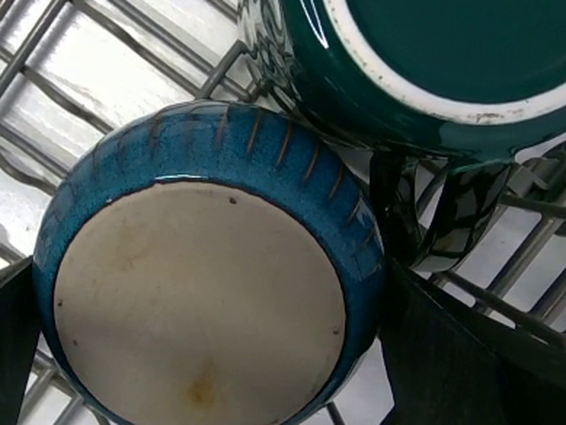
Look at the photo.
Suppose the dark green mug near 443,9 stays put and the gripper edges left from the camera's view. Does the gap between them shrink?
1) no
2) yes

1) no

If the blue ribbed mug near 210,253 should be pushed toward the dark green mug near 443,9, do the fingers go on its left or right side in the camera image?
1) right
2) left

2) left

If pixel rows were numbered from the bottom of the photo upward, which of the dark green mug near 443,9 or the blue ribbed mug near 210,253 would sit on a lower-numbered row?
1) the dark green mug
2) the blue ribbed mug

2) the blue ribbed mug

